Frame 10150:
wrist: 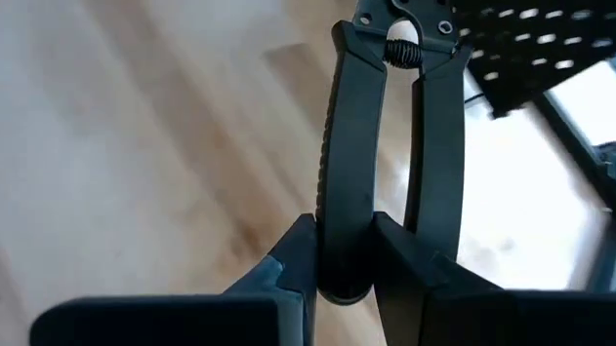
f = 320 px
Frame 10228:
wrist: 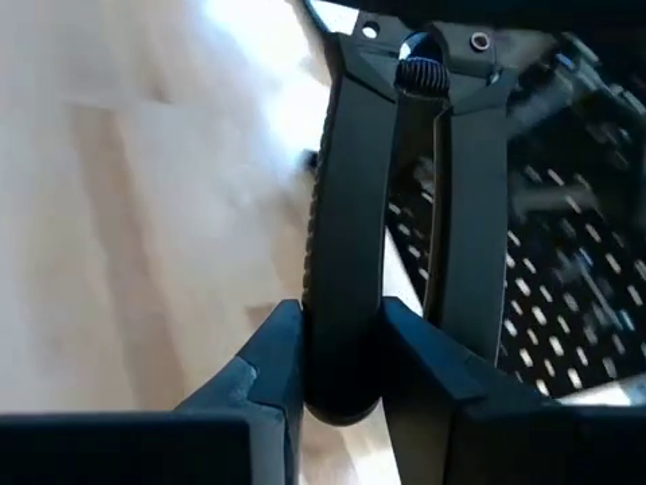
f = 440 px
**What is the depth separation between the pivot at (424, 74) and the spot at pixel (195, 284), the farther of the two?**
159mm

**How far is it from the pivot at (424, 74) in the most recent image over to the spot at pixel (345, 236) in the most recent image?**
50mm

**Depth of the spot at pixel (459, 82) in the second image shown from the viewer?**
115mm

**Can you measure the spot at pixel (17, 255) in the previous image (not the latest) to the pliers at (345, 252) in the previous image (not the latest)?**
133mm

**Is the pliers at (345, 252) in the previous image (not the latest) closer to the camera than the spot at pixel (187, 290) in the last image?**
Yes

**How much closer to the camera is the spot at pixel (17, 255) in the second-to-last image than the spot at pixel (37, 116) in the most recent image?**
128mm

